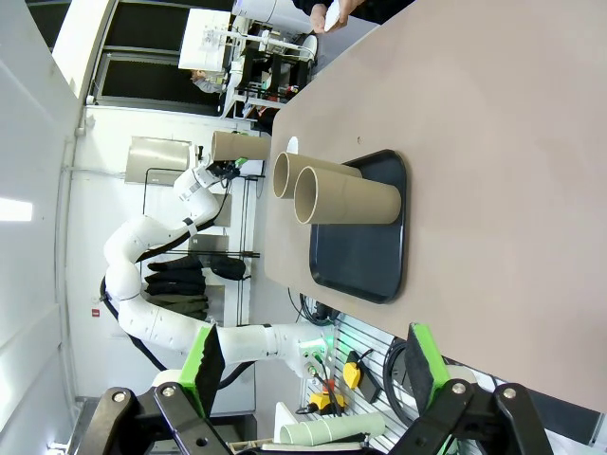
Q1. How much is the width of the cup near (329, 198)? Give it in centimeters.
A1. About 7.1 cm.

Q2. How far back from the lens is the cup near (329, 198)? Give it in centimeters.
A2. It's 47.9 cm away.

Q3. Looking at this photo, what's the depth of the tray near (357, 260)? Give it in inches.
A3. The camera is 25.9 in from the tray near (357, 260).

